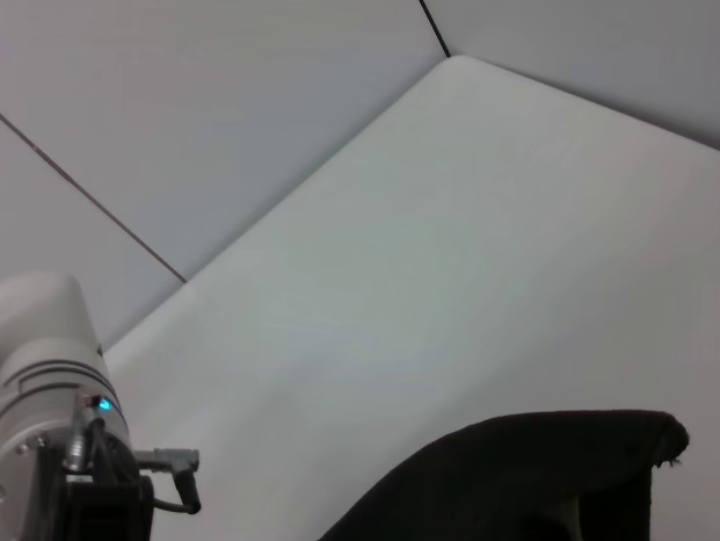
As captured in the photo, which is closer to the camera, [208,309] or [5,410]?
[5,410]

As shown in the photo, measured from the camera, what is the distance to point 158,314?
0.77 m

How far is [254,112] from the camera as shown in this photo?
74.4 centimetres

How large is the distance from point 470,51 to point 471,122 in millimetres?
113

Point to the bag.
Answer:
(511, 478)

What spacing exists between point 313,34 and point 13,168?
321 millimetres

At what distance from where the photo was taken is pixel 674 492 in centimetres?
40.2

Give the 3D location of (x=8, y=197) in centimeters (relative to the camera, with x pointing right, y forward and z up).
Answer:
(-32.8, 66.8, 6.8)

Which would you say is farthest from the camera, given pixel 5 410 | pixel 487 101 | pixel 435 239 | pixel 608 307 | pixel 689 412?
pixel 487 101

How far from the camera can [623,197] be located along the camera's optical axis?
55.5 cm

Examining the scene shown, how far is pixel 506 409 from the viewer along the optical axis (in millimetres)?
489

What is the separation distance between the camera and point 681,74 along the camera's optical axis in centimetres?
52.8

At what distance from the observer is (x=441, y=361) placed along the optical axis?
543mm

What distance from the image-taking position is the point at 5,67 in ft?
2.03

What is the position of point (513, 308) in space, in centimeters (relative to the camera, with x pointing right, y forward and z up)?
(11.8, 54.0, -2.9)

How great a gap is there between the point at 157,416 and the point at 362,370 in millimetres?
221

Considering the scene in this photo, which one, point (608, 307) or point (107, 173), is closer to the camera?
point (608, 307)

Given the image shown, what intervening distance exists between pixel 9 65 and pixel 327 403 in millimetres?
401
